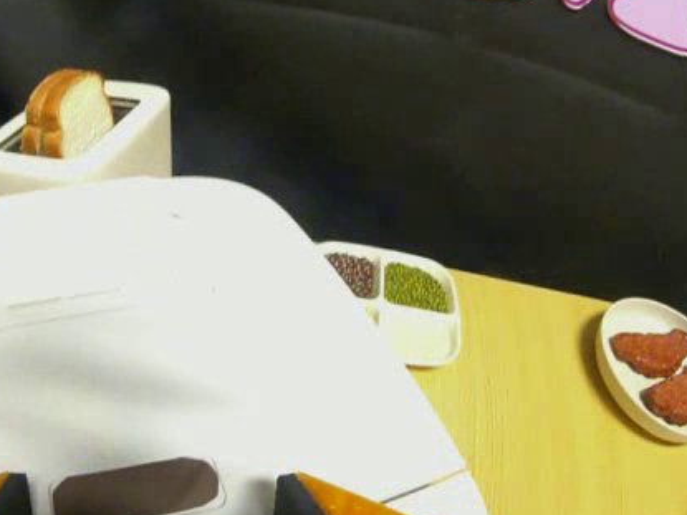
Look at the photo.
Guess how far pixel (427, 356) is from the lens. I need it in centimetres. Just the number.
46.9
Going by depth from the camera, is pixel (153, 497) the nearer one relative to the spot at (124, 389)? (Y/N)
Y
distance camera pixel (0, 192)
I need it in centimetres. Just the number.
34.2
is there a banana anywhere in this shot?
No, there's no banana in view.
I'm wondering how far the spot at (124, 389) is from pixel (0, 192). I need it in centimetres. Just the number.
27.2
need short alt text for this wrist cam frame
A large white object fills the foreground of a wooden table, with bread in a toaster, a divided dish of beans and a bowl of brown meat-like pieces around it.
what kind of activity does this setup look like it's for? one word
Cooking
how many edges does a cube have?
A cube has 12 edges.
